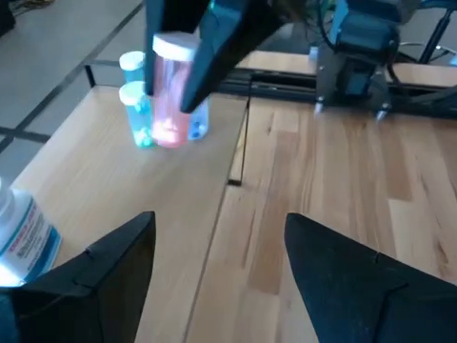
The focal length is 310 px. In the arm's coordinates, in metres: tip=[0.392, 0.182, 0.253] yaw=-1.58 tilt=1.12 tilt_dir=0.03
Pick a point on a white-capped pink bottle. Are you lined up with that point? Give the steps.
White-capped pink bottle: pixel (170, 90)
Spot straight below the gripper: below the picture
Offset right in the picture ≈ -0.024 m
Offset up in the picture ≈ 0.086 m
Picture right, in the arm's axes = (cos(yaw), sin(yaw)) = (cos(-1.58), sin(-1.58)) = (-0.009, -1.000)
Picture up, in the arm's axes = (-sin(yaw), cos(yaw)) = (1.000, -0.009)
Move = offset right × picture right + offset up × picture up = -0.024 × (-0.009, -1.000) + 0.086 × (1.000, -0.009) = (0.086, 0.023) m
Goal = tip + move = (0.392, 0.182) + (0.086, 0.023) = (0.478, 0.205) m
Length of the move = √(0.086² + 0.023²) = 0.089 m
Lined up (within 0.02 m)? 0.089 ≥ 0.02, so no
